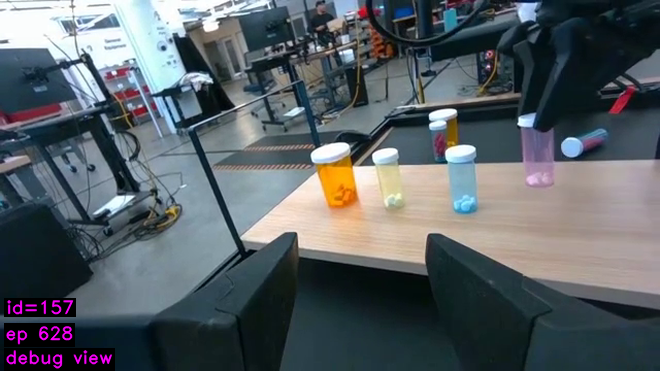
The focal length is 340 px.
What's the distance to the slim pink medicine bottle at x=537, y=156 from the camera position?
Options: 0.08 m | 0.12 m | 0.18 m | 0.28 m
0.28 m
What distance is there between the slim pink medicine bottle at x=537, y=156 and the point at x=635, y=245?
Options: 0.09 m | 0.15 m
0.09 m
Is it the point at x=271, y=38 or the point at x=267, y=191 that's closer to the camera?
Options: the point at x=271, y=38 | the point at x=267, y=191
the point at x=267, y=191
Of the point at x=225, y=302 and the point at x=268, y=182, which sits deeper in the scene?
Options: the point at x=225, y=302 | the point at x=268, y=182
the point at x=268, y=182
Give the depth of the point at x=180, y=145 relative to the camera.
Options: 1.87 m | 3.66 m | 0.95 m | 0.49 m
3.66 m
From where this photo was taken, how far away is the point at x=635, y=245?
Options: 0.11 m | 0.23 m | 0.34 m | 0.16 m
0.23 m
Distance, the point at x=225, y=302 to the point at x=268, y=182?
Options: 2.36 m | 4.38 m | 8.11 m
2.36 m
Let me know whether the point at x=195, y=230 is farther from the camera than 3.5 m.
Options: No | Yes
No
